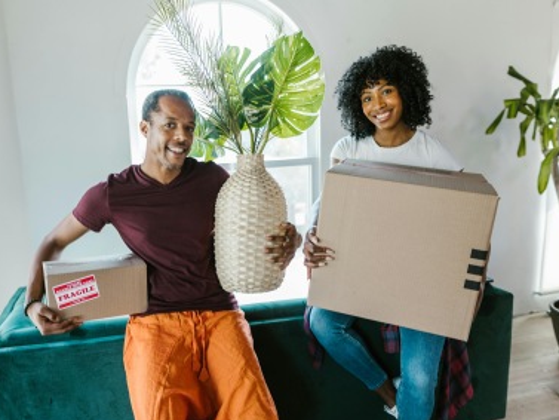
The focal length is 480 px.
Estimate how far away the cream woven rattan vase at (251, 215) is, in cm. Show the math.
Opposite edges: (251, 154), (251, 293)
Real size ≈ 38.0 cm
Apparent size = 293 - 154 = 139 px
Depth = focal length × real size / apparent size = 480 × 38.0 / 139 = 131.2 cm
